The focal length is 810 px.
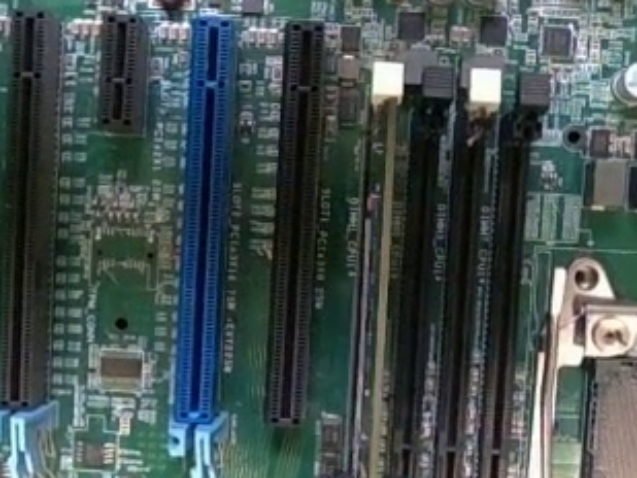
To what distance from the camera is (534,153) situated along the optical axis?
189 millimetres

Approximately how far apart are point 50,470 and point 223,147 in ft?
0.286

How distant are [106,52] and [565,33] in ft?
0.341

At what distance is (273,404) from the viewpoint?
181 millimetres

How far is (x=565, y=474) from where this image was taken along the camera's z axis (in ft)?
0.615

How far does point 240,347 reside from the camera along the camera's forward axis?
0.189m

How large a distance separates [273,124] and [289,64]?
0.015 meters

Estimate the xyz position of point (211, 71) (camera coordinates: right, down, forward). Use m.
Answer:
(-0.024, -0.037, 0.181)

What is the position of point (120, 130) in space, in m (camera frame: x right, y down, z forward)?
(-0.045, -0.024, 0.183)

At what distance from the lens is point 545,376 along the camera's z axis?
0.583 feet

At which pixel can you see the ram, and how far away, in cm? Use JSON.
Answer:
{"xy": [367, 291], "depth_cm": 18.7}

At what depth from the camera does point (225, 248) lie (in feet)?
0.613

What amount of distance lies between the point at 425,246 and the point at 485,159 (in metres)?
0.024

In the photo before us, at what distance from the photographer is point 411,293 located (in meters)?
0.186

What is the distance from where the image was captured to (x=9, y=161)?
0.181m
